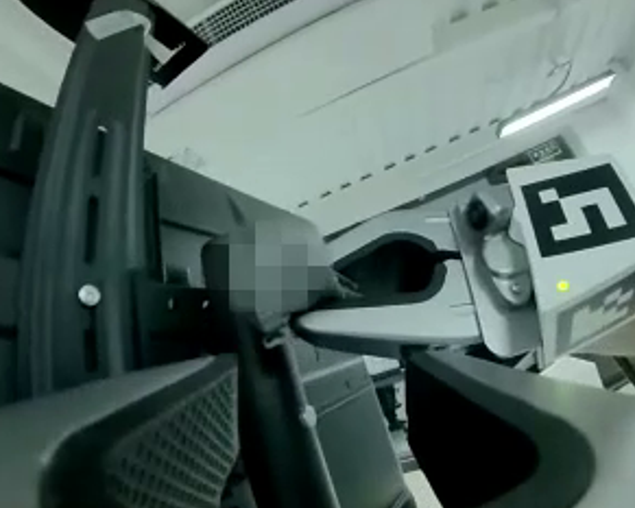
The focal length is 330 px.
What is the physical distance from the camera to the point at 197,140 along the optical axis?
171.8 centimetres

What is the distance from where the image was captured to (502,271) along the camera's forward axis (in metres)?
0.156

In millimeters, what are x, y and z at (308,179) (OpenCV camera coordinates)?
(-87, -722, 3149)

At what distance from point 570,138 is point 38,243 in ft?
13.582

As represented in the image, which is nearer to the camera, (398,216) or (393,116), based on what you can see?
(398,216)

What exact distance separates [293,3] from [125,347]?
1362mm

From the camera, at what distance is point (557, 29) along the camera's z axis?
1834 mm

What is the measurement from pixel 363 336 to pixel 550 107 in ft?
9.668

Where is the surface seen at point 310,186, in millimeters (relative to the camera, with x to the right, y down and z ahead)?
(-69, -688, 3303)

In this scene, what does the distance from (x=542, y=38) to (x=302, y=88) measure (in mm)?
2027

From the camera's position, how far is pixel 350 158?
9.740ft

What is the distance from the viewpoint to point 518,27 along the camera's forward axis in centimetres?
156.7

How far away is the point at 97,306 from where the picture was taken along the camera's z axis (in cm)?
16.7

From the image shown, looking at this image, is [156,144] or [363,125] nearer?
[156,144]

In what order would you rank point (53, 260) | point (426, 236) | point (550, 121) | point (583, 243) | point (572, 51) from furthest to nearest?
point (550, 121) > point (572, 51) > point (426, 236) > point (53, 260) > point (583, 243)

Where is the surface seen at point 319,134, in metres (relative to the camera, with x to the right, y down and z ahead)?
(0.015, -0.945, 2.477)

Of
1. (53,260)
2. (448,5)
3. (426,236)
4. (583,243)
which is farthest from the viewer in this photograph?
(448,5)

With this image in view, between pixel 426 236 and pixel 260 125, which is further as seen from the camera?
pixel 260 125

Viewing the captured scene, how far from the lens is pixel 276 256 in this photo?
6.74 inches

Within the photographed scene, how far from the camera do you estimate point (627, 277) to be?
0.113 meters

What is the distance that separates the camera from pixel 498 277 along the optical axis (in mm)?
158

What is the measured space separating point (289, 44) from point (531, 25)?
1619 millimetres

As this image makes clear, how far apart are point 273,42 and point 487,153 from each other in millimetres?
2840
